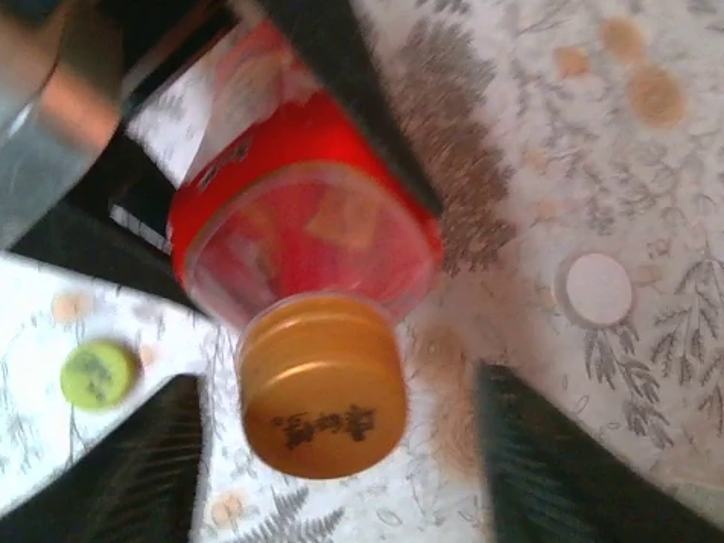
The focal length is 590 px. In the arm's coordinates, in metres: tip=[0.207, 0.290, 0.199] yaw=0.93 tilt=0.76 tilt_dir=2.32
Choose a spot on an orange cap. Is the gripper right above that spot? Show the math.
Orange cap: at (323, 385)
Where the gripper would land: (341, 398)
Gap right in the image ≈ -0.003 m
Gap up in the image ≈ 0.002 m
Image right, in the arm's axes = (cos(yaw), sin(yaw)) = (cos(0.93), sin(0.93)) = (0.598, 0.802)
Image up, in the arm's axes = (-sin(yaw), cos(yaw)) = (-0.802, 0.598)
Move = gap right × image right + gap up × image up = -0.003 × (0.598, 0.802) + 0.002 × (-0.802, 0.598) = (-0.003, -0.001) m
New position = tip + move = (0.207, 0.290) + (-0.003, -0.001) = (0.204, 0.289) m
Distance to move = √((-0.003)² + (-0.001)²) = 0.003 m
Lined up (within 0.02 m)? 0.003 < 0.02, so yes
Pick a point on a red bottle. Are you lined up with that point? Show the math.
Red bottle: at (297, 209)
Where the gripper would land: (341, 398)
Gap right in the image ≈ -0.005 m
Gap up in the image ≈ 0.036 m
Image right, in the arm's axes = (cos(yaw), sin(yaw)) = (cos(0.93), sin(0.93)) = (0.598, 0.802)
Image up, in the arm's axes = (-sin(yaw), cos(yaw)) = (-0.802, 0.598)
Move = gap right × image right + gap up × image up = -0.005 × (0.598, 0.802) + 0.036 × (-0.802, 0.598) = (-0.032, 0.018) m
New position = tip + move = (0.207, 0.290) + (-0.032, 0.018) = (0.175, 0.308) m
Distance to move = √((-0.032)² + 0.018²) = 0.037 m
Lined up (within 0.02 m)? 0.037 ≥ 0.02, so no
